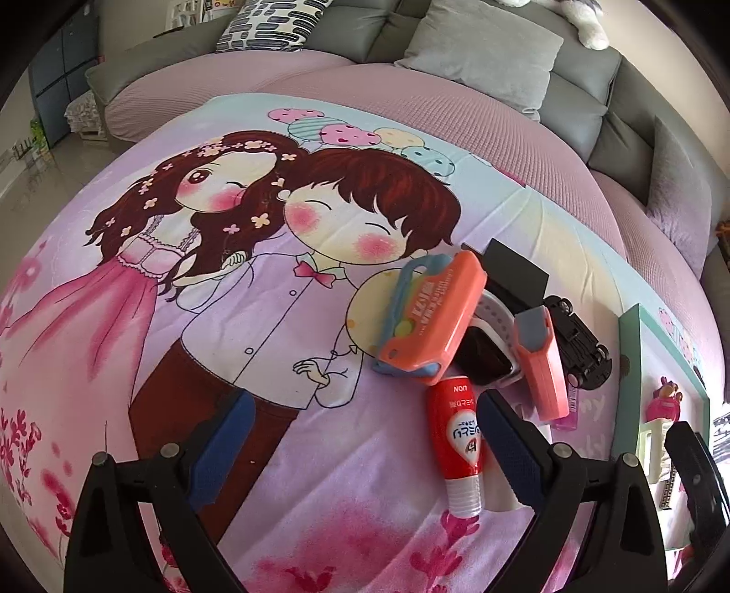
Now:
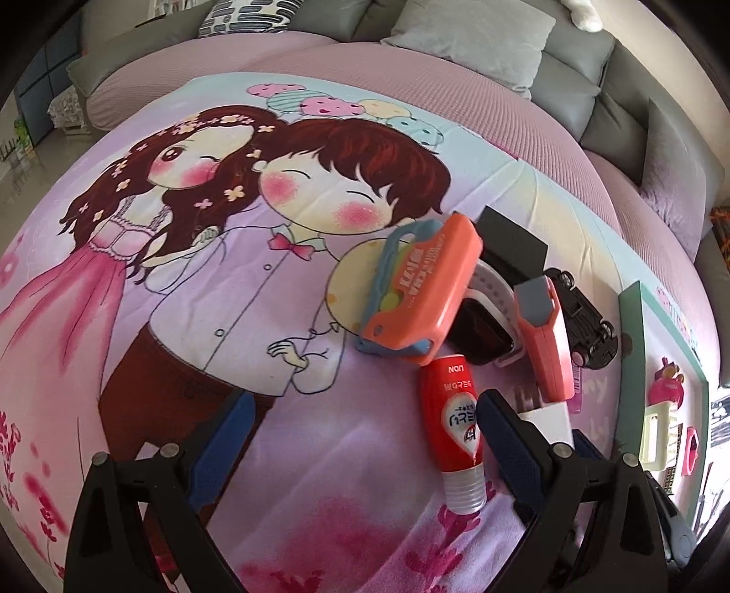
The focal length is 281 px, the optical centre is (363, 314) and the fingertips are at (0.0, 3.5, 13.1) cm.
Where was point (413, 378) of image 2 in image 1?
[422, 397]
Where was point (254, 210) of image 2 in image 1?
[279, 237]
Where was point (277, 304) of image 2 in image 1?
[301, 327]
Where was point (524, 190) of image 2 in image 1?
[531, 218]
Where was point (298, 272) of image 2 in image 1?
[320, 298]
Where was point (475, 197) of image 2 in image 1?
[483, 228]
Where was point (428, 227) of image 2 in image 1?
[439, 261]
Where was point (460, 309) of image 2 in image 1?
[465, 335]
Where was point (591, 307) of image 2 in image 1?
[587, 332]
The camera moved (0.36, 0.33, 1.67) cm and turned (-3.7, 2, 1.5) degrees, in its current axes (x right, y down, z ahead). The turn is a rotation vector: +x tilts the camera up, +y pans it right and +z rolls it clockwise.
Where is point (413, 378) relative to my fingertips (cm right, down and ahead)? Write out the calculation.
Match in image 1: (422, 397)
Lens distortion: small
Without the rotation = (422, 397) rotated by (3.7, -2, -1.5) degrees = (413, 376)
Parallax in y = 376 − 378 = -2 px, too small to triangulate
Depth by eye ≈ 13.1 cm
Right of the camera = (x − centre x) × depth ÷ focal length = (413 − 363) × 13.1 ÷ 281 = 2.3 cm
Down from the camera = (y − centre y) × depth ÷ focal length = (378 − 314) × 13.1 ÷ 281 = 3.0 cm
From the fingertips = (right, down, depth) − fingertips = (2.3, 3.0, 13.1) − (0.0, 3.5, 13.1) = (2.3, -0.5, 0.0) cm
Between the fingers? maybe
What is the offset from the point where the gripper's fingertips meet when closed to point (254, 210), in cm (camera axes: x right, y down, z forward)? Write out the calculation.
Match in image 1: (279, 237)
Lens distortion: too large to triangulate
Depth by eye ≈ 15.3 cm
Right of the camera ≈ -6.6 cm
Down from the camera ≈ -6.3 cm
From the fingertips = (right, down, depth) − fingertips = (-6.6, -6.3, 15.3) − (0.0, 3.5, 13.1) = (-6.6, -9.8, 2.2) cm
Between the fingers? no
